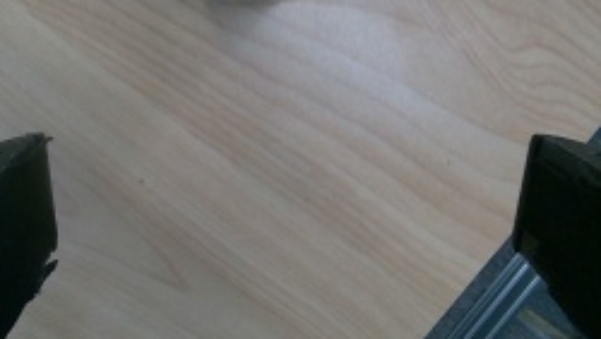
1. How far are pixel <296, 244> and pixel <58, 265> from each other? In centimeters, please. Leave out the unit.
8.8
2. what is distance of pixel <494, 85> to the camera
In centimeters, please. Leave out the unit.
21.2
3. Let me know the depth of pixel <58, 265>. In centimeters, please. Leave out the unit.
18.2
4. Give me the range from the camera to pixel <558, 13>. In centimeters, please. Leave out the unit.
21.2
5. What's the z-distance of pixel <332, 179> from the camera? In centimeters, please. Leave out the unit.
20.3
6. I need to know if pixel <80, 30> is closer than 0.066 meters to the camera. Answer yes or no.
No.
